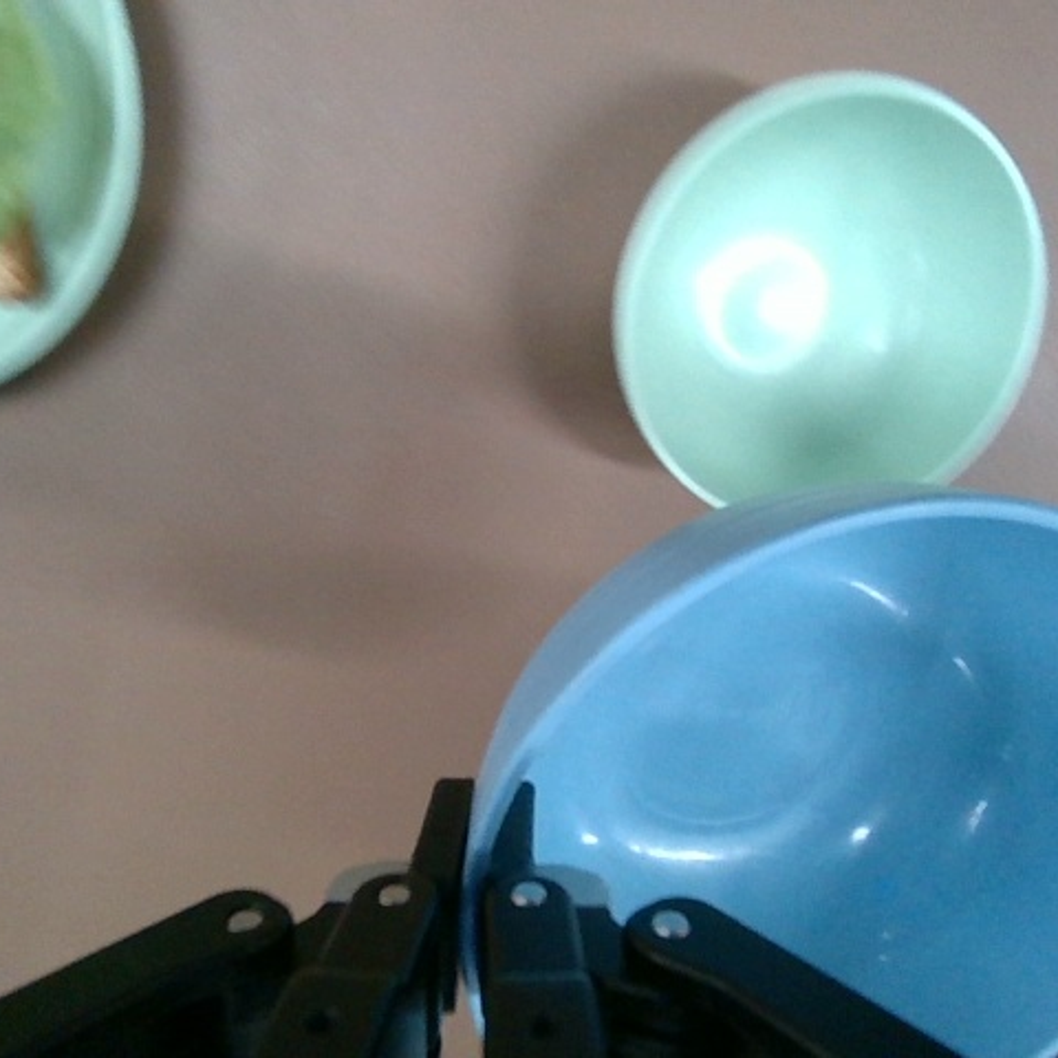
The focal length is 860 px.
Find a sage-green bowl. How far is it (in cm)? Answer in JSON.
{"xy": [827, 287], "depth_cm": 30.0}
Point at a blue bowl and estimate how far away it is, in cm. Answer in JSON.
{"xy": [882, 750], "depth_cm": 18.7}
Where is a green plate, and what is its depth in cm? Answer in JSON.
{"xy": [111, 197], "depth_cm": 25.6}
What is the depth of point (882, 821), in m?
0.188
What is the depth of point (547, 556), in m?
0.335
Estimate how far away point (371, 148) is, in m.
0.280
